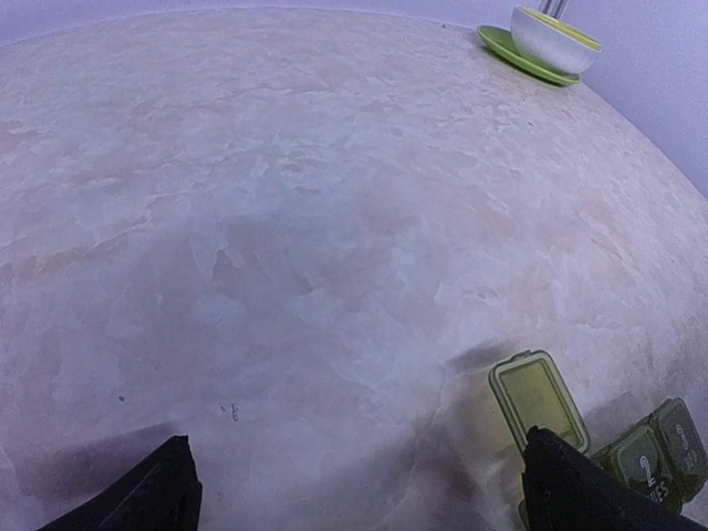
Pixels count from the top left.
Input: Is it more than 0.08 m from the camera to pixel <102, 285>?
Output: yes
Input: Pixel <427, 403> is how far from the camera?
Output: Depth: 0.126 m.
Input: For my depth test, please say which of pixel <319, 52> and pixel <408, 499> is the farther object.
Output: Pixel <319, 52>.
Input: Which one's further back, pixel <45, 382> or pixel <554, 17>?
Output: Pixel <554, 17> sits farther back.
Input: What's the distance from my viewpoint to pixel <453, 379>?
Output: 0.133 m.
